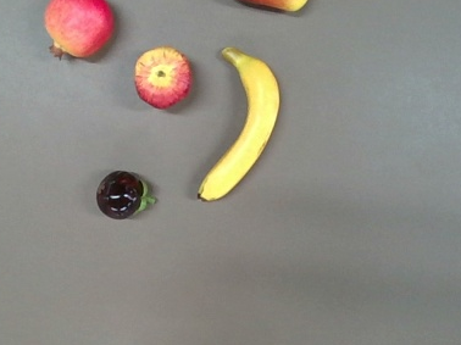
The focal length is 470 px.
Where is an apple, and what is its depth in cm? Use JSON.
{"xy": [164, 78], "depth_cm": 54.7}
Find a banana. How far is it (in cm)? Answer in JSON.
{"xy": [245, 128], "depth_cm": 58.1}
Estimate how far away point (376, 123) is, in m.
0.596
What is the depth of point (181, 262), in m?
0.655
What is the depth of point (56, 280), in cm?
67.5
